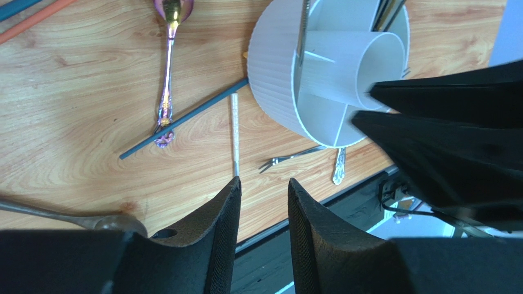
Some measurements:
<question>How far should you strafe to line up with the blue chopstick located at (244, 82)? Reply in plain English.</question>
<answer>2.3cm to the left.</answer>
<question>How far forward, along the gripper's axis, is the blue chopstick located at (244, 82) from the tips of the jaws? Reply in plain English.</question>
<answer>Roughly 15.1cm.</answer>
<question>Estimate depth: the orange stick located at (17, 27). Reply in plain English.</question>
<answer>Somewhere near 17.8cm.</answer>
